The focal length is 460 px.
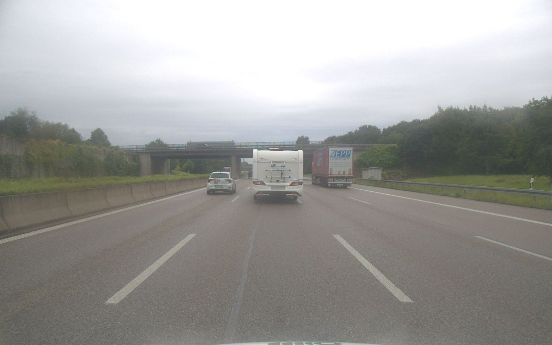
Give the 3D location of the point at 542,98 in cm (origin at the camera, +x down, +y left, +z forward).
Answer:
(-556, -2151, 3817)

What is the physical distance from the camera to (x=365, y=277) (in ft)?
22.6

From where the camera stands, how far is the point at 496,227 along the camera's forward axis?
1345 centimetres

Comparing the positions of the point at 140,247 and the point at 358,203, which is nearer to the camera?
the point at 140,247

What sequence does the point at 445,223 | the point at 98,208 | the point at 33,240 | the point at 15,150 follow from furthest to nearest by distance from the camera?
the point at 15,150, the point at 98,208, the point at 445,223, the point at 33,240

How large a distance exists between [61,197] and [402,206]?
14.3 m

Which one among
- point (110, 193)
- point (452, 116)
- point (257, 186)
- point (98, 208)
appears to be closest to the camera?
point (98, 208)

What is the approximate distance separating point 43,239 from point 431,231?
944cm

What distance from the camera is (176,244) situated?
31.6 feet

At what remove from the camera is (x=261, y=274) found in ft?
22.9

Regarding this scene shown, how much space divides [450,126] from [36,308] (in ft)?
256

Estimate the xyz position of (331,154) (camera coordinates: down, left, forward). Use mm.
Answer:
(-1376, -4892, 44742)

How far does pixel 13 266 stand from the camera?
728 centimetres

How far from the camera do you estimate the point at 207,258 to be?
26.8 feet

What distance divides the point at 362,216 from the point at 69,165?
6895cm

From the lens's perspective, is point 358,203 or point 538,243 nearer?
point 538,243

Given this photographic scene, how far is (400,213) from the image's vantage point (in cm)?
1781

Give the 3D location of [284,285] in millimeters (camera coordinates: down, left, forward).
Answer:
(1495, -57, 6270)

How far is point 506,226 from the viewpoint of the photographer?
44.3ft

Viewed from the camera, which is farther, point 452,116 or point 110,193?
point 452,116

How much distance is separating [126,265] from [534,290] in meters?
6.02

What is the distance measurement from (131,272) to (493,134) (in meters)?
65.0

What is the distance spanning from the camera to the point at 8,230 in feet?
35.7
